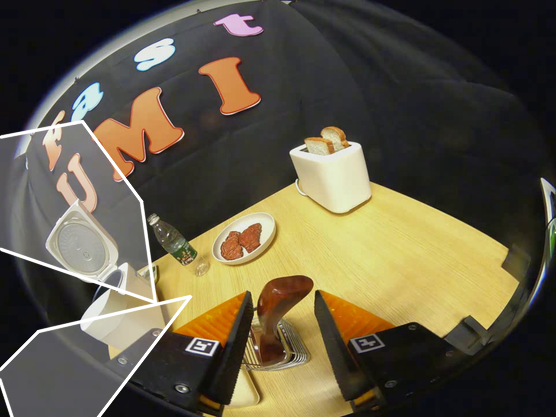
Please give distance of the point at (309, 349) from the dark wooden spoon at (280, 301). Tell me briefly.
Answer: That's roughly 0.178 m.
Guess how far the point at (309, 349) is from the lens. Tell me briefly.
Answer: The point at (309, 349) sits about 0.180 m away.
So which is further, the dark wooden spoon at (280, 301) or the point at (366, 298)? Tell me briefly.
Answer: The point at (366, 298) is further.
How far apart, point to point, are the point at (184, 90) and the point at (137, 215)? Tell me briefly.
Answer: Best guess: 0.609 m.
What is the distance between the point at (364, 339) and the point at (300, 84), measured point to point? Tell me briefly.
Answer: 0.864 m
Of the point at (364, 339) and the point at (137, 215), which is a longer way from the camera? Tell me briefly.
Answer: The point at (137, 215) is further away.
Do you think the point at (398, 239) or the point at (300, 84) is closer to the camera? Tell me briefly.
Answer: That's the point at (398, 239).
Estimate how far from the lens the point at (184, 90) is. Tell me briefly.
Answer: It's 0.503 m away.
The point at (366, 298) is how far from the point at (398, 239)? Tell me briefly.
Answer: roughly 0.139 m
